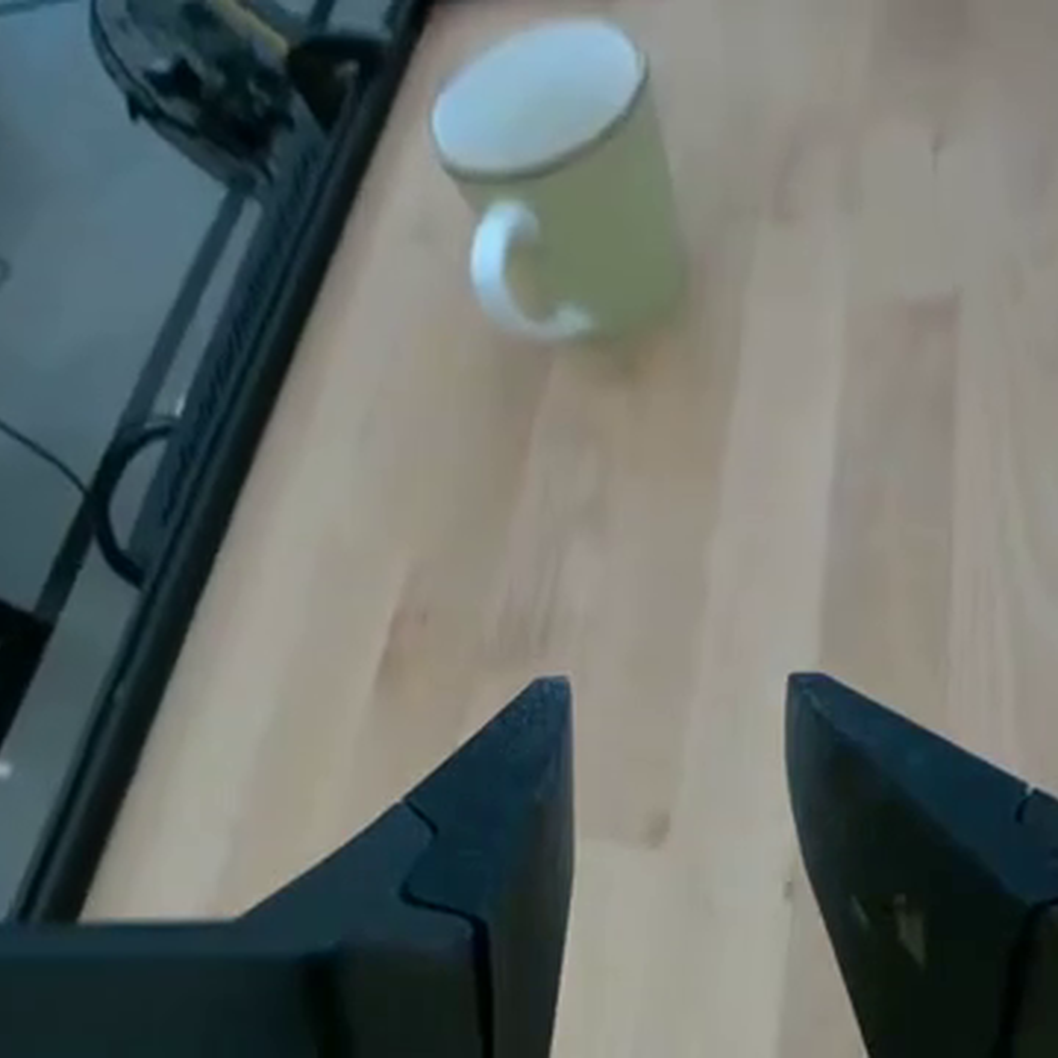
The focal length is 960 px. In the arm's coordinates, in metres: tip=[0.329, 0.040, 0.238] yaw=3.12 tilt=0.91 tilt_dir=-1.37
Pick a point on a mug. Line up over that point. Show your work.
Mug: at (548, 130)
Spot straight below the gripper: (821, 959)
Gap right in the picture: about -0.061 m
Gap up in the picture: about 0.284 m
Picture right, in the arm's axes = (cos(yaw), sin(yaw)) = (cos(3.12), sin(3.12)) = (-1.000, 0.022)
Picture up, in the arm's axes = (-sin(yaw), cos(yaw)) = (-0.022, -1.000)
Move = gap right * picture right + gap up * picture up = -0.061 * (-1.000, 0.022) + 0.284 * (-0.022, -1.000) = (0.055, -0.285) m
New position = tip + move = (0.329, 0.040) + (0.055, -0.285) = (0.384, -0.245) m
Distance to move = sqrt(0.055^2 + (-0.285)^2) = 0.290 m
Lined up before the move (within 0.02 m)? 0.290 >= 0.02, so no
